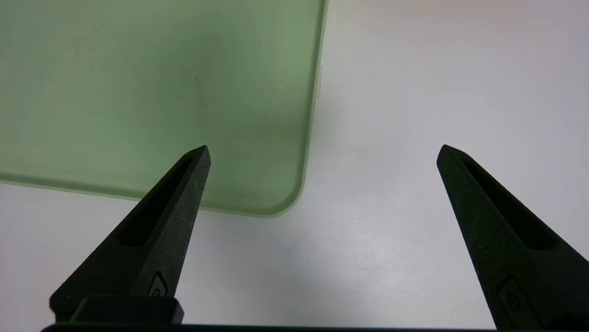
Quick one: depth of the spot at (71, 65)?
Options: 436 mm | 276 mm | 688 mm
276 mm
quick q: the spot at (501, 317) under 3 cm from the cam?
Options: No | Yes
No
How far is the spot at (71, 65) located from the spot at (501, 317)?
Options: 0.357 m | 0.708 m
0.357 m
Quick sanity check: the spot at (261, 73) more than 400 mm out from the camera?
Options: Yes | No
No
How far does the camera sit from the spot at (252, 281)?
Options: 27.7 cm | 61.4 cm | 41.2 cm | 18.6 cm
27.7 cm
